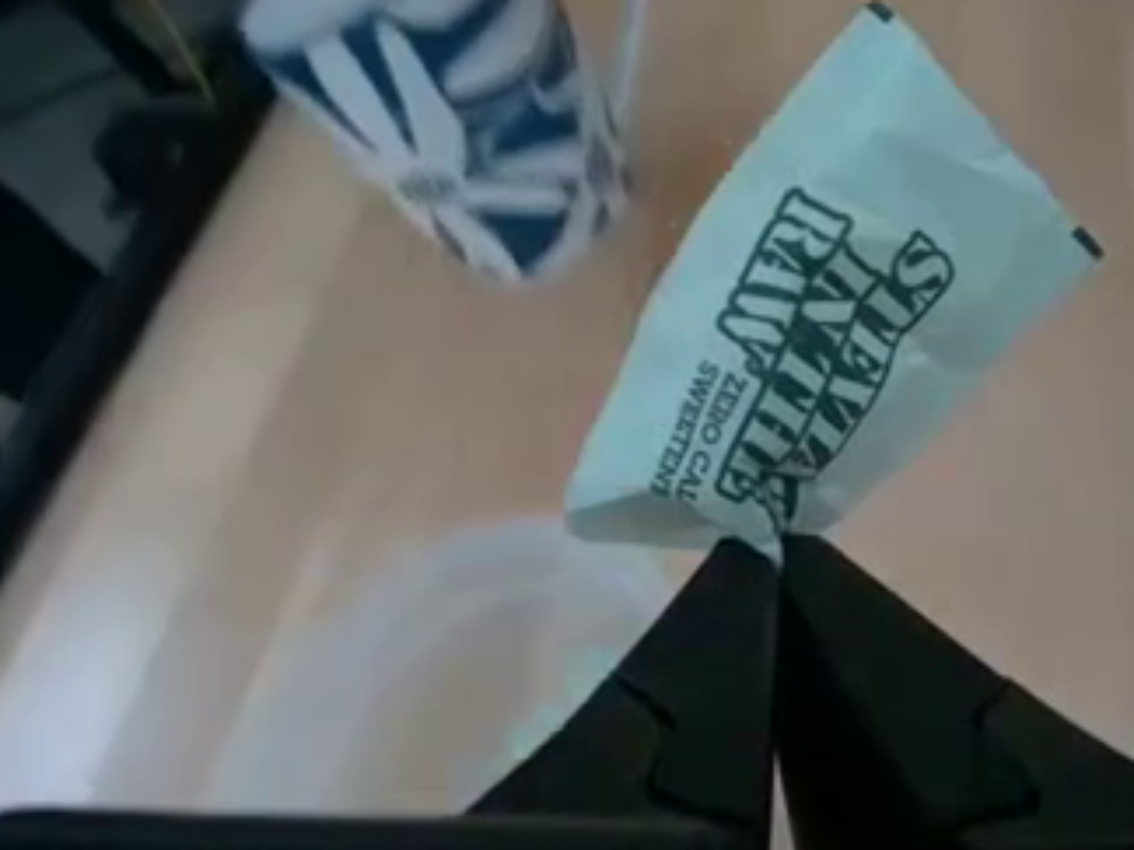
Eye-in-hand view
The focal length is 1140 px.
Query: Sorting the pale green sachet located at (887, 246) and the blue-and-white patterned mug located at (404, 26) by pixel row counted from the top, smallest first, which ends up first in the list: the blue-and-white patterned mug located at (404, 26) or the pale green sachet located at (887, 246)?
[A] the blue-and-white patterned mug [B] the pale green sachet
Result: A
Query: To slide the pale green sachet located at (887, 246) away from the centre of the photo, which side of it should I push, right or left?
[A] left [B] right
Result: A
Query: Advising a photographer using on-camera flash on two matching objects: which risks being overexposed, the blue-and-white patterned mug located at (404, 26) or the pale green sachet located at (887, 246)?
[A] the pale green sachet [B] the blue-and-white patterned mug
Result: A
Query: Suppose someone stood far beyond both objects, looking straight back toward the camera. Which would be nearer to them, the blue-and-white patterned mug located at (404, 26) or the pale green sachet located at (887, 246)?
[A] the pale green sachet [B] the blue-and-white patterned mug
Result: B
Query: Is a leftward move in the image the correct choice for getting from the pale green sachet located at (887, 246) to the blue-and-white patterned mug located at (404, 26)?
[A] no [B] yes
Result: B
